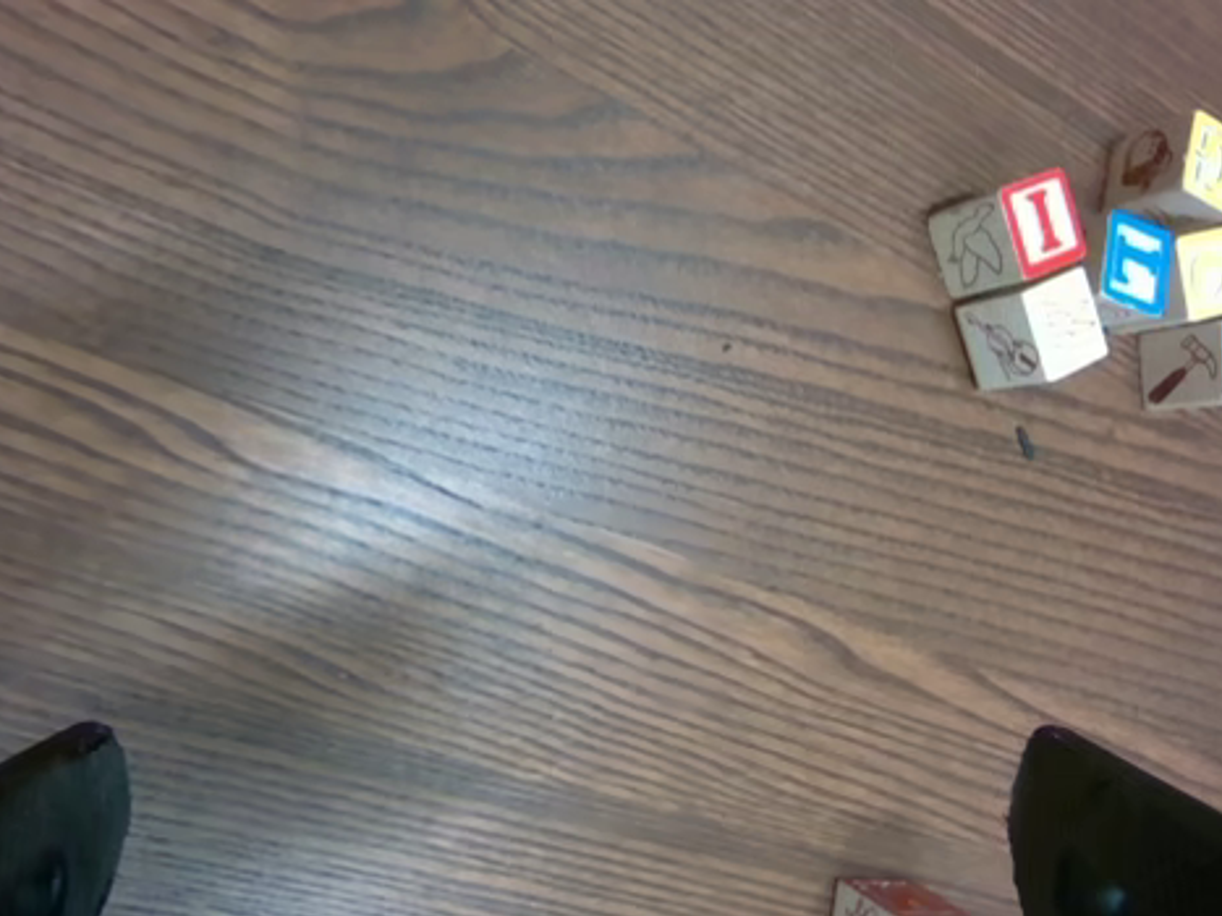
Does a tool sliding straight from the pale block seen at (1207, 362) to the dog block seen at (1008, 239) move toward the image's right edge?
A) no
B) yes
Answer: A)
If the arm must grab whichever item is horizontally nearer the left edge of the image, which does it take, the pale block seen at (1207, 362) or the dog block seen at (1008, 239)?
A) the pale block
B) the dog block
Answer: B)
